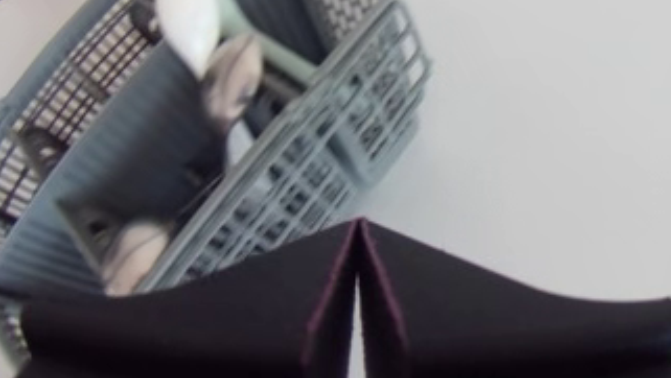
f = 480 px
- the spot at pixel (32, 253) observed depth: 22 centimetres
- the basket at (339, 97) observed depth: 19 centimetres
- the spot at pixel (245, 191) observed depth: 18 centimetres
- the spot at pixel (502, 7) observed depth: 28 centimetres
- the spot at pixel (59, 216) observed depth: 21 centimetres
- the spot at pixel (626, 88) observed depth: 24 centimetres
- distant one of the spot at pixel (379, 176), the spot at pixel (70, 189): the spot at pixel (379, 176)
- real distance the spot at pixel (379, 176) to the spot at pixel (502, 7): 14 centimetres
